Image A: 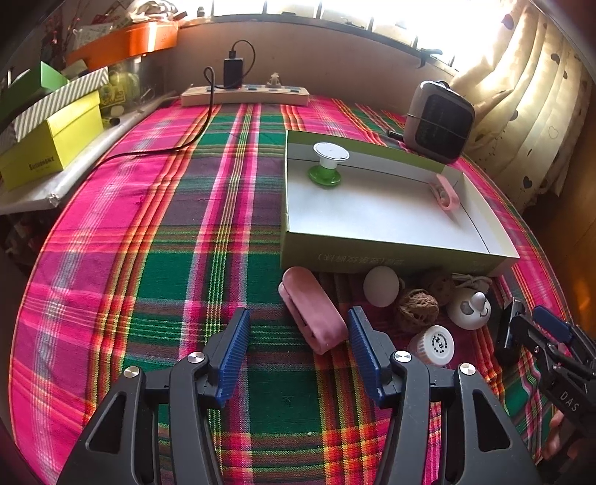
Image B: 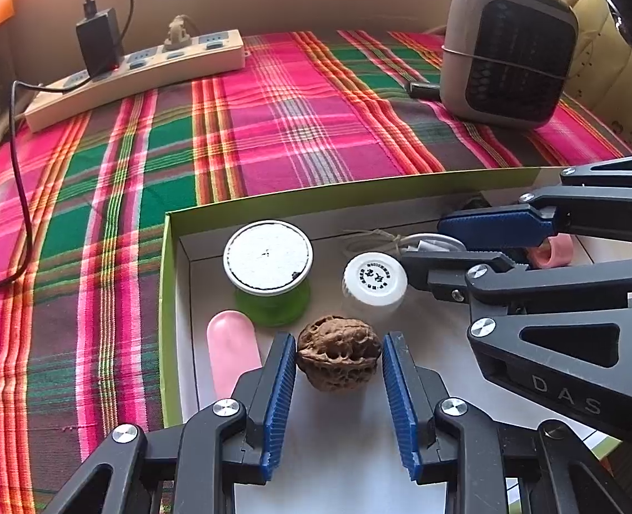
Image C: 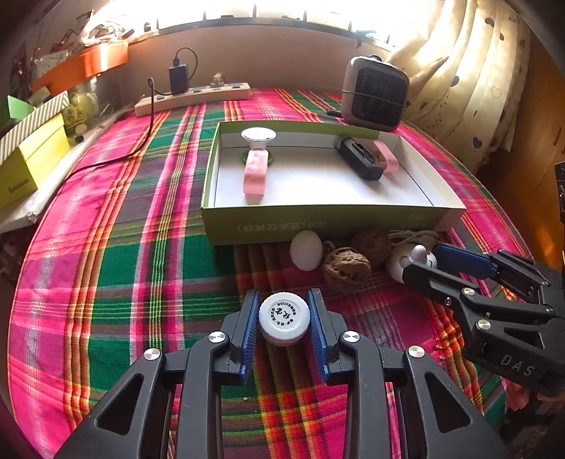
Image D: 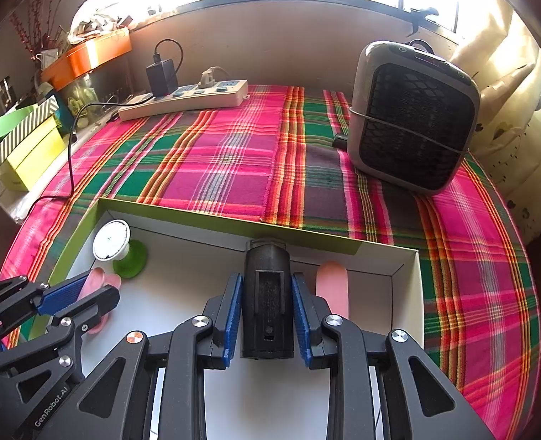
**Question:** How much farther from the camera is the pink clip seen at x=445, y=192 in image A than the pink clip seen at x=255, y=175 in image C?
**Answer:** 5.6cm

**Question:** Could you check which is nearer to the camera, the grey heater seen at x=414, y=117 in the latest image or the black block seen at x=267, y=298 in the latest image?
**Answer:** the black block

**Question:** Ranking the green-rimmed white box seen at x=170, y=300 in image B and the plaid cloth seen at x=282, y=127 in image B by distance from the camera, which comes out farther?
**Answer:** the plaid cloth

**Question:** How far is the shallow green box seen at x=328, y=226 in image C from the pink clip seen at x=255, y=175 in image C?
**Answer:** 7.2cm

